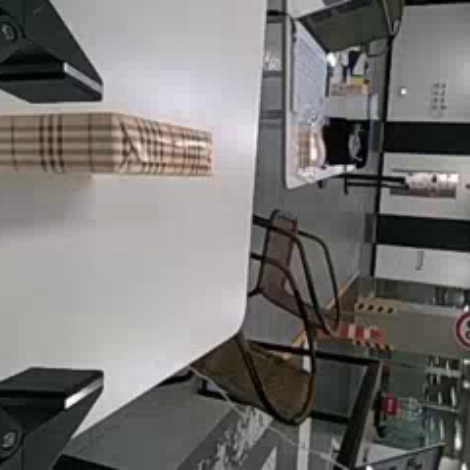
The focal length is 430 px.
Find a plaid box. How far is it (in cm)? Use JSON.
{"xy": [96, 141], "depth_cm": 21.0}
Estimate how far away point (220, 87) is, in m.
0.545
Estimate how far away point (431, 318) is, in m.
7.765
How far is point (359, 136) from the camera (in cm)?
161.9
